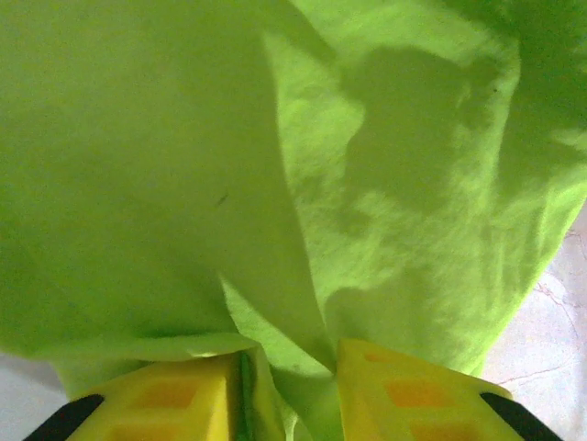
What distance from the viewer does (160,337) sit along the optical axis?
0.08m

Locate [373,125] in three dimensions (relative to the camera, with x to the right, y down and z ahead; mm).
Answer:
(26, -29, 109)

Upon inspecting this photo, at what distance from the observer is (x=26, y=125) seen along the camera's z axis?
71mm

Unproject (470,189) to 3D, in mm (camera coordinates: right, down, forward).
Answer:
(63, -11, 123)

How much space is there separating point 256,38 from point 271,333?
7.6 centimetres

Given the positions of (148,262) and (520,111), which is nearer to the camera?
(148,262)

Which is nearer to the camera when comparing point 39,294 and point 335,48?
point 39,294

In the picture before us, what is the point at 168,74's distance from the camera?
0.271 feet

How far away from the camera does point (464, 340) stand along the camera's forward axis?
12.3 cm

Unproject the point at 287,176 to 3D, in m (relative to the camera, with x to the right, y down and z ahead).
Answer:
(0.000, -0.012, 0.099)

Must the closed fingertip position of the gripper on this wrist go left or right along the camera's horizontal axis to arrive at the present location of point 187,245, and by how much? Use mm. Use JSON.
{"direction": "left", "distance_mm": 25}

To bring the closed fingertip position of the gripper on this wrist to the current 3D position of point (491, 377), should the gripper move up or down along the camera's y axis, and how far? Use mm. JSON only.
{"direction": "down", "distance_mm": 32}

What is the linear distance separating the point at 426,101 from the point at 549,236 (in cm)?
7.9

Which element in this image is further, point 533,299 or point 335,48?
point 533,299

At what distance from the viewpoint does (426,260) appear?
0.381 ft

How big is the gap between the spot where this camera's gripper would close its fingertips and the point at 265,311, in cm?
1.4

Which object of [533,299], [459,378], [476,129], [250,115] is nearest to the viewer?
[459,378]

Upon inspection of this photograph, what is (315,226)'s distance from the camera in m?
0.10

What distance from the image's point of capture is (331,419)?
0.09 meters

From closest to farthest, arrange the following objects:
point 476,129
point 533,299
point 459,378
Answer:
point 459,378 → point 476,129 → point 533,299

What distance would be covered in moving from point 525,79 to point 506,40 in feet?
0.06

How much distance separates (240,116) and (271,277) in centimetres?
4.2

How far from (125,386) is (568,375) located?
0.724 feet

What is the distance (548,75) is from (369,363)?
124 millimetres

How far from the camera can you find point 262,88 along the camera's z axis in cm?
9.4

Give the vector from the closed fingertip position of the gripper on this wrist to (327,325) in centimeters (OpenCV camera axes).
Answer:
(1.0, -0.6, 0.7)

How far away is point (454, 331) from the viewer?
121mm
